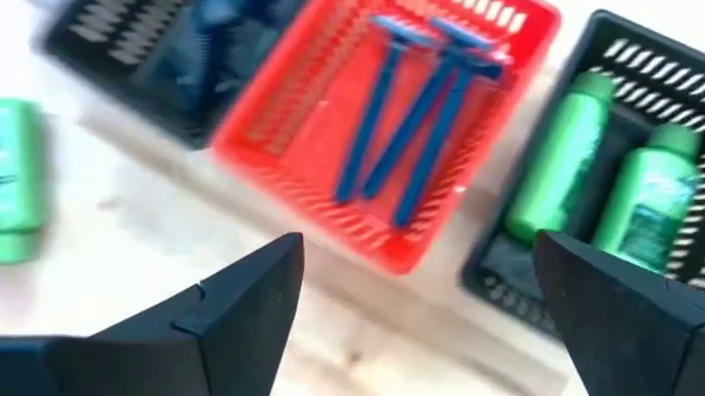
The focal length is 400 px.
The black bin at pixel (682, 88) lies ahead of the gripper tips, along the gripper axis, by 120 mm.
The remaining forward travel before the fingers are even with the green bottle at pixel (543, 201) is 88 mm.
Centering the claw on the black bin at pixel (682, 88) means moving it 145 mm to the right and 30 mm up.
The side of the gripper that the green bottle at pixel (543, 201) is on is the right.
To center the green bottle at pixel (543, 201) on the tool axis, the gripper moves 65 mm to the right and 21 mm down.
